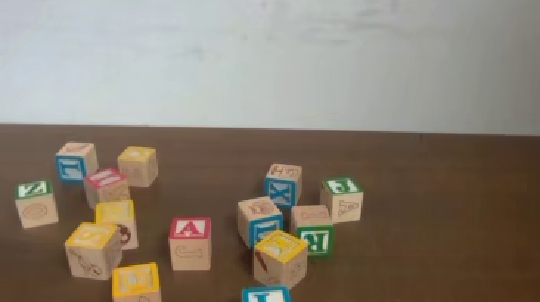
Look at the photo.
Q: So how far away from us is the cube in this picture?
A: Roughly 0.368 meters
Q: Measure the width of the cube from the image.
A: Roughly 0.033 meters
